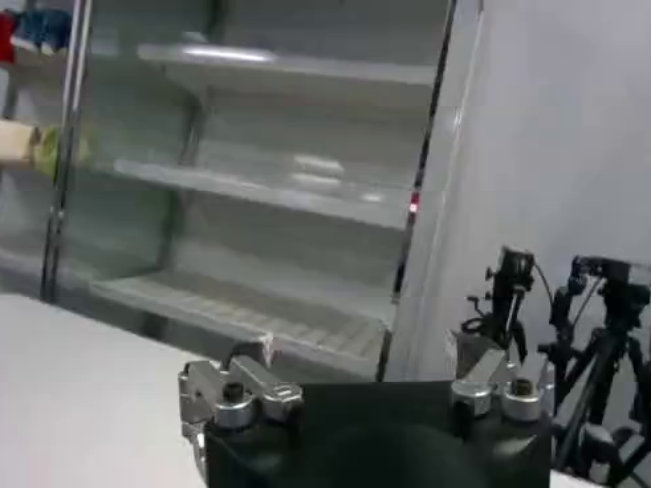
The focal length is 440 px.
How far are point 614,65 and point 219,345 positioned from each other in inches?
63.10

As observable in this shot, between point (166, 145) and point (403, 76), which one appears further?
point (166, 145)

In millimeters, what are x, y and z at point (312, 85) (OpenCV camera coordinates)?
(-35, -449, 1261)

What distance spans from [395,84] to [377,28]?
1.520ft

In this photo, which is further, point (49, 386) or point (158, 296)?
point (158, 296)

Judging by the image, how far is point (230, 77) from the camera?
4.398ft

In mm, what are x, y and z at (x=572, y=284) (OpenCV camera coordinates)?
(584, 96, 998)

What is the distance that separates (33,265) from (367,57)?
1.25 m

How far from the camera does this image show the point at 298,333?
46.97 inches

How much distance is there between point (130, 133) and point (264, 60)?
0.51 m

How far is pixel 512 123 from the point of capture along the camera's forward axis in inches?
55.28

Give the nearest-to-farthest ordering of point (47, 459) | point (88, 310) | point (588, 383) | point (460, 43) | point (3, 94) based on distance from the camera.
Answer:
1. point (47, 459)
2. point (588, 383)
3. point (460, 43)
4. point (88, 310)
5. point (3, 94)

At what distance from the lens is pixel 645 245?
4.330 ft

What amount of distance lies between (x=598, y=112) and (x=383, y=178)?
28.05 inches

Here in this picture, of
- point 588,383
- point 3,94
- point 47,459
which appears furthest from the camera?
point 3,94

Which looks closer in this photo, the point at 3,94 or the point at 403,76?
the point at 403,76

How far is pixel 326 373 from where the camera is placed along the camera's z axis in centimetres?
144.9

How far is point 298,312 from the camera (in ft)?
4.52

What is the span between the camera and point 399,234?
4.517 feet

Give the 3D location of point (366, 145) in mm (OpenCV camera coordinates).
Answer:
(136, -321, 1434)

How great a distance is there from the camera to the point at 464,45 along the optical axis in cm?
126.8

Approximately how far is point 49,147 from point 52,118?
0.71 metres

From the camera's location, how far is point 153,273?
1554 mm
